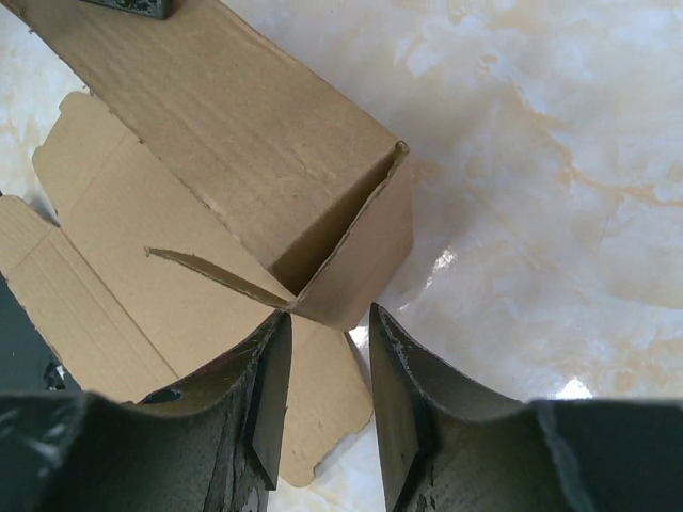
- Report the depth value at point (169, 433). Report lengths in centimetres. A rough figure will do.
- approx. 4 centimetres
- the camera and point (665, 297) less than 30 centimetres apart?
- yes
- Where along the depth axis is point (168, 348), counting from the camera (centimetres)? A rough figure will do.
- approx. 23 centimetres
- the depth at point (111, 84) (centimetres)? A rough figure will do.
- approx. 13 centimetres
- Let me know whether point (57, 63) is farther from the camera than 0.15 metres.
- yes
